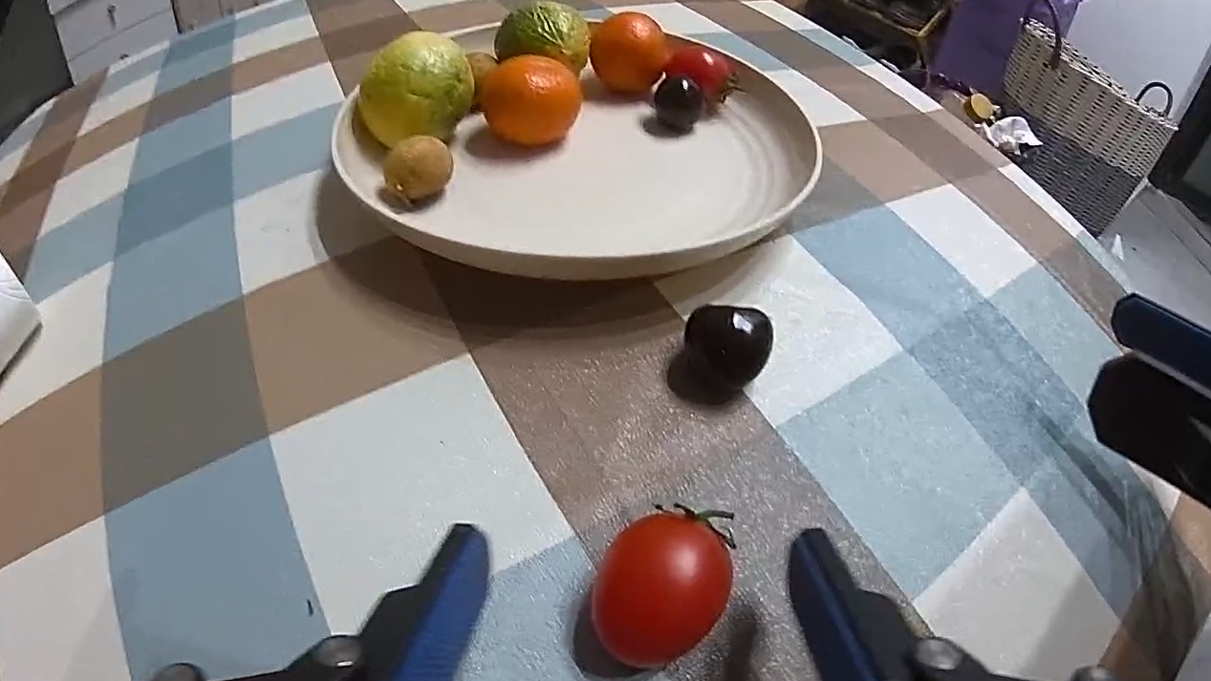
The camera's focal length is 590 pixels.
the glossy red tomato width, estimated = 2.9 centimeters
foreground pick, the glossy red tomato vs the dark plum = the glossy red tomato
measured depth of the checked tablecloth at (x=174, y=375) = 15.0 centimeters
